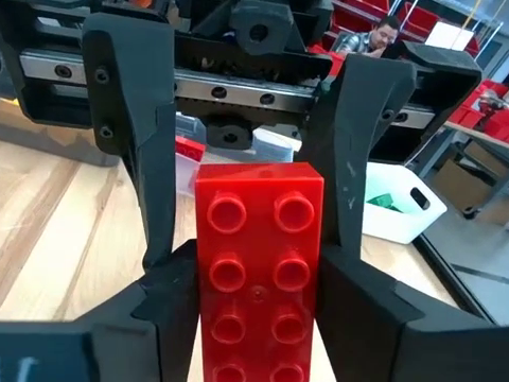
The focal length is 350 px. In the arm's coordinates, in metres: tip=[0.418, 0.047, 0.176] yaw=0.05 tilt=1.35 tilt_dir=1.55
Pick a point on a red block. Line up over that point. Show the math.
Red block: at (258, 200)
Where the gripper would land: (252, 252)
Offset right in the image ≈ -0.009 m
Offset up in the image ≈ -0.011 m (measured parallel to the ground, though from here the point appears above the landing spot)
Image right, in the arm's axes = (cos(yaw), sin(yaw)) = (cos(0.05), sin(0.05)) = (0.999, 0.050)
Image up, in the arm's axes = (-sin(yaw), cos(yaw)) = (-0.050, 0.999)
Move = offset right × image right + offset up × image up = -0.009 × (0.999, 0.050) + (-0.011) × (-0.050, 0.999) = (-0.008, -0.011) m
Target = tip + move = (0.418, 0.047) + (-0.008, -0.011) = (0.410, 0.036) m
Distance to move = √((-0.008)² + (-0.011)²) = 0.014 m
Lined up before moving (within 0.02 m)? 0.014 < 0.02, so yes
